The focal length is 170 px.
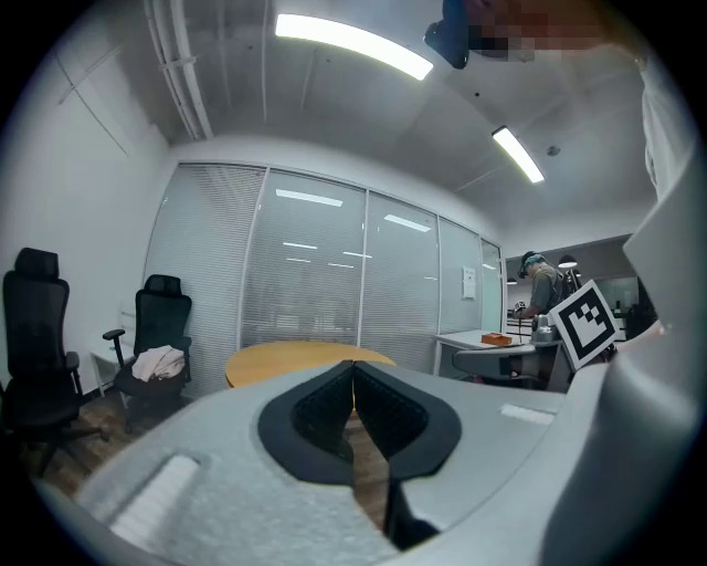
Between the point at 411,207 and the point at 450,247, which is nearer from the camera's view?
the point at 411,207

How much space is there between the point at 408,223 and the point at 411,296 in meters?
0.91

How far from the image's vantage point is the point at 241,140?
1.35 m

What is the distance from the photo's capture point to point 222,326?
121.7cm

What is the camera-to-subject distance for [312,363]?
0.91 meters

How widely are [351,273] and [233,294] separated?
1.12m

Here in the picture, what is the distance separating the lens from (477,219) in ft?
8.81

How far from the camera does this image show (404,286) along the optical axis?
1871 millimetres

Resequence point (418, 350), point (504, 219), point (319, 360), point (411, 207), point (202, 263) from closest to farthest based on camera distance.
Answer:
point (319, 360) < point (202, 263) < point (418, 350) < point (411, 207) < point (504, 219)

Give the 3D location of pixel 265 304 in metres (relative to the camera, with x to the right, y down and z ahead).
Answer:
(-0.784, 0.218, 1.370)

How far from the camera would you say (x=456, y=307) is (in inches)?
85.34

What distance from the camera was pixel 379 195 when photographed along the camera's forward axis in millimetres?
1886

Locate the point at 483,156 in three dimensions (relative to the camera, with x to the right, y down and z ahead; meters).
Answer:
(2.304, -2.208, 2.112)

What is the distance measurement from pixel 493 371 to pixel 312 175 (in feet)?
6.58

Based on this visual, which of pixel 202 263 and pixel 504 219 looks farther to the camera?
pixel 504 219

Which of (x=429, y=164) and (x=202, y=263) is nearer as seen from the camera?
(x=202, y=263)

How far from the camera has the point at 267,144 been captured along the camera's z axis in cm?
146.6

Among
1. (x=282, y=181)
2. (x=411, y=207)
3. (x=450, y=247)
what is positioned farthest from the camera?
(x=450, y=247)

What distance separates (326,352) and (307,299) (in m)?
0.54

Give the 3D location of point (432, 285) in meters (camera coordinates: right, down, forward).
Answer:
(1.008, 0.074, 2.026)

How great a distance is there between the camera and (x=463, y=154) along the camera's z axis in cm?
218.8

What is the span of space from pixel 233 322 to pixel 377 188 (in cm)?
212.0

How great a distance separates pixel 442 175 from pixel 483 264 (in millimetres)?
1755
